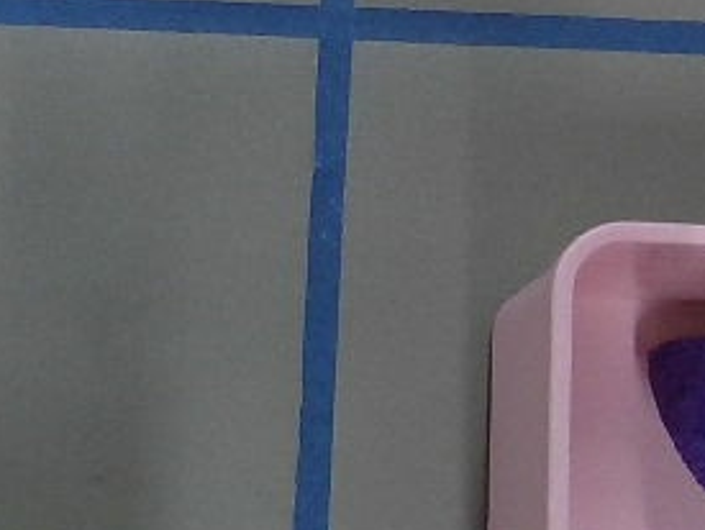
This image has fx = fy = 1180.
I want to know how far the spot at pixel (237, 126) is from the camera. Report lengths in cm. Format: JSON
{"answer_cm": 35.4}
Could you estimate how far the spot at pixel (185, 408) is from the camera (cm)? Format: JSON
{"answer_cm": 34.7}
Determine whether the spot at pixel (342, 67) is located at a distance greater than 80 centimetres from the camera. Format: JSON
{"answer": false}
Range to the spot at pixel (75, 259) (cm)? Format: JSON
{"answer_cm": 34.6}
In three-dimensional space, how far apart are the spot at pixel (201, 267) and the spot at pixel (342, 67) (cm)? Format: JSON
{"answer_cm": 7.4}
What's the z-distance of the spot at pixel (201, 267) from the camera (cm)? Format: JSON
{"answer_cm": 35.0}
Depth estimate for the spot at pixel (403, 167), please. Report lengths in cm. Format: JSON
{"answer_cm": 35.7}
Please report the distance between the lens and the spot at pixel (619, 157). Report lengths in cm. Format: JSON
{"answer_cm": 36.4}
